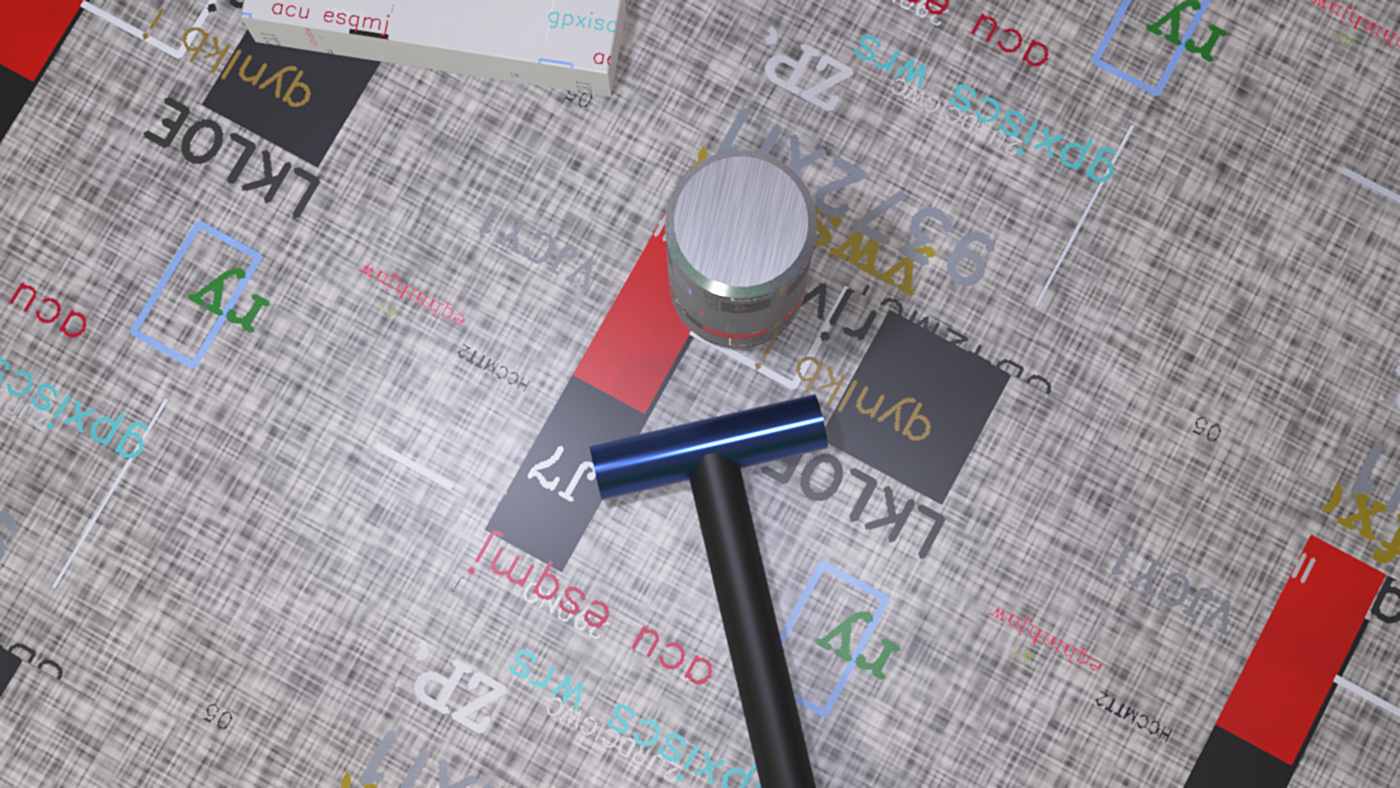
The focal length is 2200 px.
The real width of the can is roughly 6.3 cm.
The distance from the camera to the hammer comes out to 102.4 cm.
